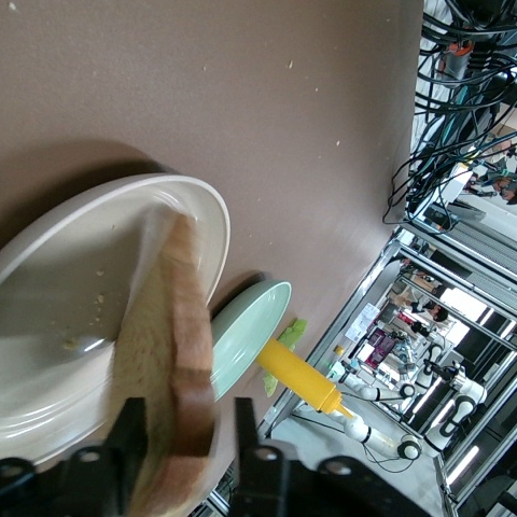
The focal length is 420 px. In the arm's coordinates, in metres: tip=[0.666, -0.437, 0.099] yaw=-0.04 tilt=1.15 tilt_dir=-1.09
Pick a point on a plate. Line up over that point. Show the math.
Plate: pixel (10, 388)
Spot straight below the gripper: (159, 393)
Gap right in the picture ≈ -0.046 m
Gap up in the picture ≈ -0.049 m
Picture right, in the arm's axes = (cos(yaw), sin(yaw)) = (cos(-0.04), sin(-0.04)) = (0.999, -0.040)
Picture up, in the arm's axes = (-sin(yaw), cos(yaw)) = (0.040, 0.999)
Move = gap right × picture right + gap up × picture up = -0.046 × (0.999, -0.040) + (-0.049) × (0.040, 0.999) = (-0.048, -0.047) m
Target = tip + move = (0.666, -0.437) + (-0.048, -0.047) = (0.618, -0.484) m
Distance to move = √((-0.048)² + (-0.047)²) = 0.067 m
Lined up to begin with (within 0.02 m)? 0.067 ≥ 0.02, so no
